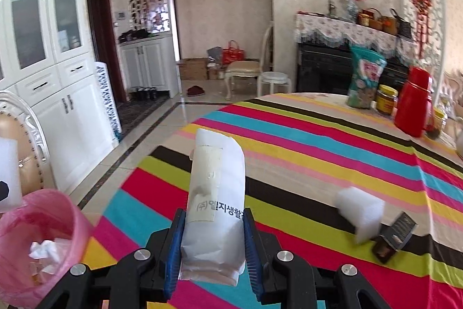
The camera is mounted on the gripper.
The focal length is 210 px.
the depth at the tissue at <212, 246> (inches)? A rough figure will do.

4 inches.

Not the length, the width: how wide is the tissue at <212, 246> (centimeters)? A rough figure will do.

3 centimeters.

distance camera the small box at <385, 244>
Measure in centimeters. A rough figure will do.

21 centimeters.

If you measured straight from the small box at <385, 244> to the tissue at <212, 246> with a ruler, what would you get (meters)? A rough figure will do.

0.28 meters.

